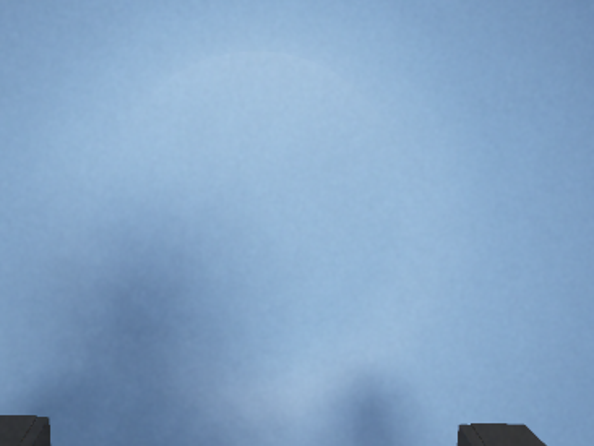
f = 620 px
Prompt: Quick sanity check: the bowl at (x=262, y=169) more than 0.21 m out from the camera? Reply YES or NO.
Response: NO

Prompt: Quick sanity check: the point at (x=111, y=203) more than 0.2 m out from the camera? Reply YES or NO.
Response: NO

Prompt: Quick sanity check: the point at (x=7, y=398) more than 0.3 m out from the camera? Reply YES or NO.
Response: NO

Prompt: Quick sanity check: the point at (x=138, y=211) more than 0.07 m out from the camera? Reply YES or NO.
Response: YES

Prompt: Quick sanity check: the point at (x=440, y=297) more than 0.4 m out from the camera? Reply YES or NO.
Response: NO

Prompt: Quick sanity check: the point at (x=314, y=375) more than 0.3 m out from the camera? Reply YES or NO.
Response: NO

